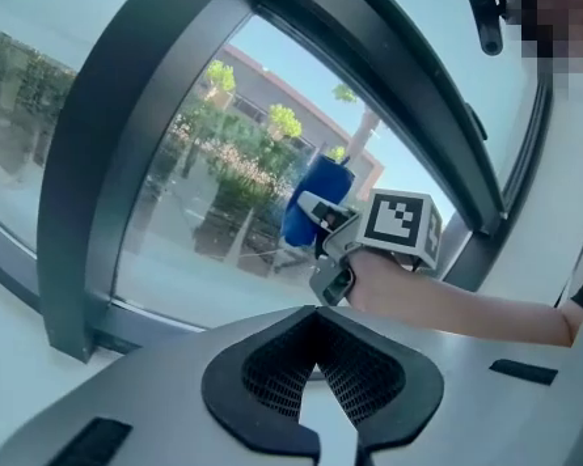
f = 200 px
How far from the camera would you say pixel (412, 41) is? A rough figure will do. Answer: Pixel (412, 41) appears at a camera distance of 18 centimeters.
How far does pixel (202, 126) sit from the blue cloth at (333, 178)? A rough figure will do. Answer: The estimated distance from pixel (202, 126) to the blue cloth at (333, 178) is 22 centimeters.
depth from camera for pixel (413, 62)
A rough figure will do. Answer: Pixel (413, 62) lies at roughly 20 centimeters from the camera.
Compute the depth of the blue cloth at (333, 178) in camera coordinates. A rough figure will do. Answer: Measured from the camera, the blue cloth at (333, 178) is 28 centimeters away.
